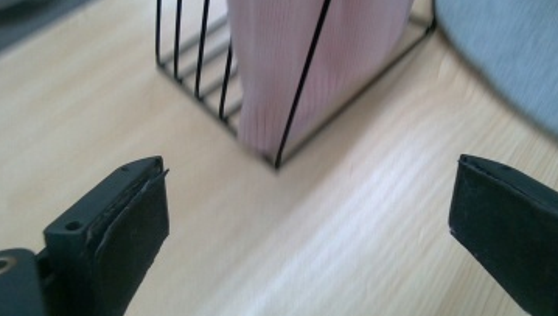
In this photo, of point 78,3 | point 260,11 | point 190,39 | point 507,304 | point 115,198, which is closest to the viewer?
point 115,198

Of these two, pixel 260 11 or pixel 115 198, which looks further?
pixel 260 11

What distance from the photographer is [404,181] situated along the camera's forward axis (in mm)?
222

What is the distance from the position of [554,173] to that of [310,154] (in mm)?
154

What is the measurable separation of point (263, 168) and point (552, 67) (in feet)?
0.753

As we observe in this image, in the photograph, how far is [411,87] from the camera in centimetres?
26.2

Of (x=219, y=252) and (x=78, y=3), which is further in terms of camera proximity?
(x=78, y=3)

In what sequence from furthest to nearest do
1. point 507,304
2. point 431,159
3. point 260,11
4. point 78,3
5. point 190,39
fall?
1. point 78,3
2. point 190,39
3. point 431,159
4. point 507,304
5. point 260,11

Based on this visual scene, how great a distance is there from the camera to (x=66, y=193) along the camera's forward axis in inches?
9.56

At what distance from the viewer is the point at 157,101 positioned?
28.1cm

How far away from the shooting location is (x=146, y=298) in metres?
0.199

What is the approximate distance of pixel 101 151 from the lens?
10.21 inches

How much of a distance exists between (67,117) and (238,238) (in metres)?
0.190

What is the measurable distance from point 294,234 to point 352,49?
12.0 centimetres

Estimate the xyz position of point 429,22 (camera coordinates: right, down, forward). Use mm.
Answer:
(133, -120, 298)

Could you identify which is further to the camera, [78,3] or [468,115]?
[78,3]

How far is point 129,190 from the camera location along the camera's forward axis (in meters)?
0.077

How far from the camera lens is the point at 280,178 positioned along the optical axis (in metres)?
0.232

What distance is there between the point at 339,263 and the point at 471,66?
0.624 ft

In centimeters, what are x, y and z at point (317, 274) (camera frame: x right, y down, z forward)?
(2.2, 6.8, 19.7)

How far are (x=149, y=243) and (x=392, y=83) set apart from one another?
0.233 metres

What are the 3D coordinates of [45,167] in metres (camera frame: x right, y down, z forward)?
(-0.181, 0.007, 0.257)

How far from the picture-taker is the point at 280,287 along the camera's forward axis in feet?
0.642
